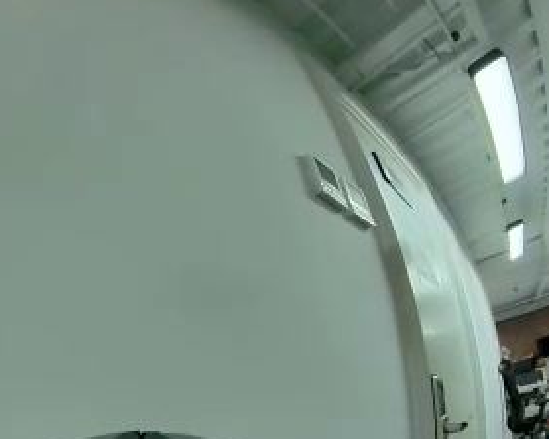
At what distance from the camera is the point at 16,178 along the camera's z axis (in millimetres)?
166

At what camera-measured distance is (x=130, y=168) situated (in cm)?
25.6

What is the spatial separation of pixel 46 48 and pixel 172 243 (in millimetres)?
269

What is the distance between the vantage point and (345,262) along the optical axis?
51.1 centimetres

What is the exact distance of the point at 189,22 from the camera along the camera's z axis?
0.571 m

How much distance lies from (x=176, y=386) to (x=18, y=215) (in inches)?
6.81

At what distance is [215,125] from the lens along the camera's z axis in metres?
0.407

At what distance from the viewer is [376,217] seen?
0.746 m

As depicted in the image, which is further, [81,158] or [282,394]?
[282,394]

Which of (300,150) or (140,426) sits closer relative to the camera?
(140,426)

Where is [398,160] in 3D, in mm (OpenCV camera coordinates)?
(608, -292, 1579)

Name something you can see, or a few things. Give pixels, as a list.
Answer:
- door (433, 361)

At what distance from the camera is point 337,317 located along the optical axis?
0.414 meters

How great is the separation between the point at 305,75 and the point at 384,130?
0.863 metres

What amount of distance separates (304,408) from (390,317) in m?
0.349

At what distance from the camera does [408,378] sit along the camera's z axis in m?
0.561

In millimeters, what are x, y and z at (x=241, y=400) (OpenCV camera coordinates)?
(-18, 152, 228)

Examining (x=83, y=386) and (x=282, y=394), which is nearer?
(x=83, y=386)
